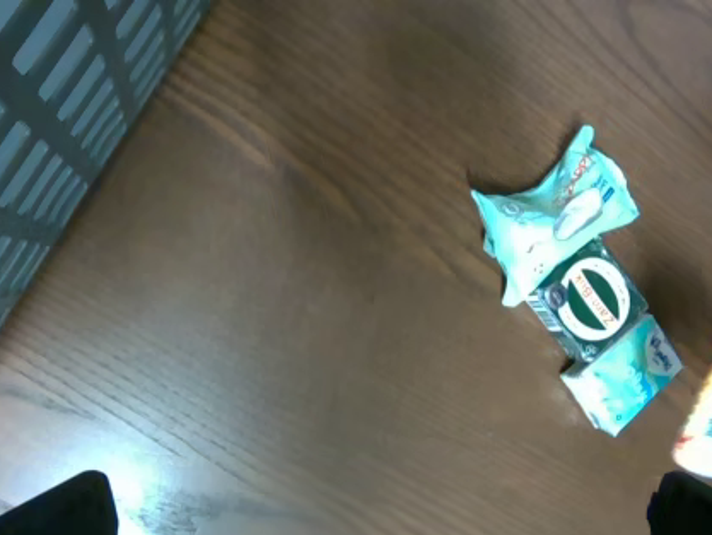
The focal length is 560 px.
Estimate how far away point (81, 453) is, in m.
0.323
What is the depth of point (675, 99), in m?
0.421
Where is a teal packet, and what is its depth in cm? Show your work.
Location: (542, 221)
Edge pixels: (487, 252), (623, 173)
Span in the image = sqrt((623 - 487)^2 + (252 - 173)^2) = 157 px
Real span: about 10.7 cm
Distance = focal length * real span / span in the image = 560 * 10.7 / 157 = 38.2 cm
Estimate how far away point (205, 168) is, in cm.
33.9
